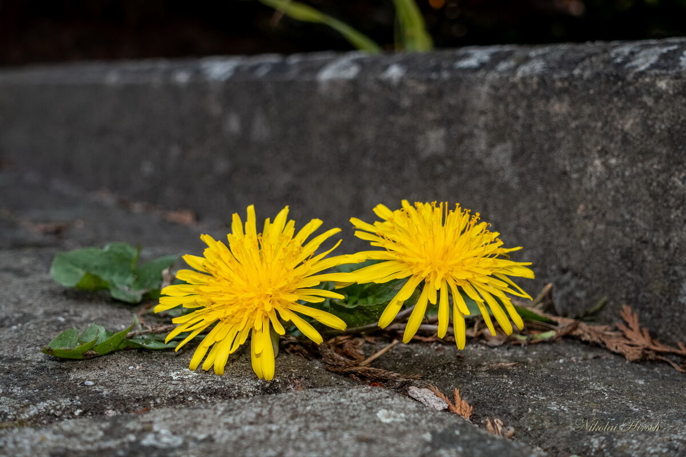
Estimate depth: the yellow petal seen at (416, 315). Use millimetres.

202 mm or so.

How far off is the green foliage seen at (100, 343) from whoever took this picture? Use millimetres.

Its depth is about 210 mm.

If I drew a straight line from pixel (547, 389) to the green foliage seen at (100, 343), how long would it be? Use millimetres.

approx 99 mm

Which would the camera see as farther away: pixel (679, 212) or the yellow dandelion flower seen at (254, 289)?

Pixel (679, 212) is further away.

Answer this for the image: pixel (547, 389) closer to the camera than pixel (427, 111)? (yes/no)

Yes

